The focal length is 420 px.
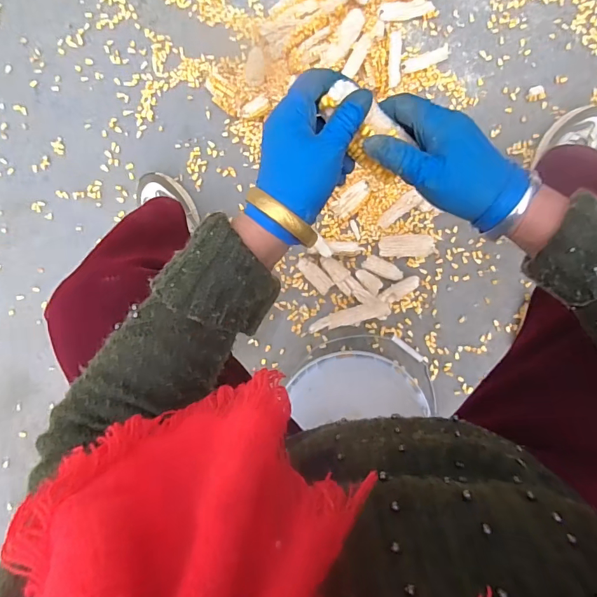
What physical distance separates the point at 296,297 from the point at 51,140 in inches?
21.79

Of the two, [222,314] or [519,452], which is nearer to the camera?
[222,314]

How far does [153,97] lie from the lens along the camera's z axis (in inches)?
30.84

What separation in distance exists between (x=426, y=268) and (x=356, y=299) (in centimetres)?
15.1

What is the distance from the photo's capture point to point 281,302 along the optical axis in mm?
838

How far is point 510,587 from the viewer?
19.2 cm

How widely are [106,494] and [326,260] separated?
0.672m

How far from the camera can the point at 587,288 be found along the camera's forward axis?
284mm

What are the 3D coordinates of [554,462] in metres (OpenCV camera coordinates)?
(0.280, 0.178, 0.459)

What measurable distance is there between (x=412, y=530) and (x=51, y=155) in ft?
2.908

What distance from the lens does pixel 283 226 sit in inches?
11.84

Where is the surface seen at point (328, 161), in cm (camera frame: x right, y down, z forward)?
(2.2, -10.0, 30.1)

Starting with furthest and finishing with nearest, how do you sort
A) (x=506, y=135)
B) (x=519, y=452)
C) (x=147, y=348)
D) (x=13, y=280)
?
(x=13, y=280) → (x=506, y=135) → (x=519, y=452) → (x=147, y=348)

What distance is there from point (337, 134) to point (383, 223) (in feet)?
1.668

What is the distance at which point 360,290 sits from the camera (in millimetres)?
794

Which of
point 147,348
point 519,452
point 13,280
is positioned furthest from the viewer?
point 13,280

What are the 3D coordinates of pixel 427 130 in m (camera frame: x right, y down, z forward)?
(0.096, -0.124, 0.300)

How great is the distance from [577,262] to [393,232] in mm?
531

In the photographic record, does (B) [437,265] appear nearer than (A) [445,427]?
No

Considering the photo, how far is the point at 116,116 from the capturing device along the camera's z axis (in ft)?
2.596

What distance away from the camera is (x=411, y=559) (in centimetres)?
21.1

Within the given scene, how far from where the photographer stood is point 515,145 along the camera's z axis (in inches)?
30.26

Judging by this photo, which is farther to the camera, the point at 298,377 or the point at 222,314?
the point at 298,377
